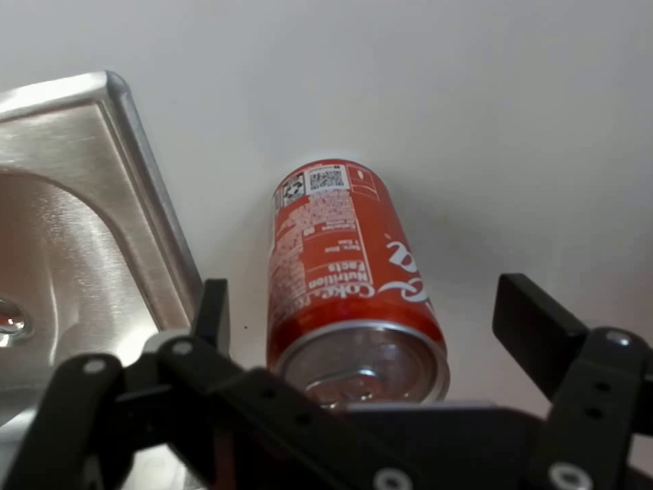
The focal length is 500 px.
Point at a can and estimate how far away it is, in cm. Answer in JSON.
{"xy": [352, 282], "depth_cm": 14.5}
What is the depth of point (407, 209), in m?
0.23
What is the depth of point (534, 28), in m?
0.19
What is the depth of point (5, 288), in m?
0.37
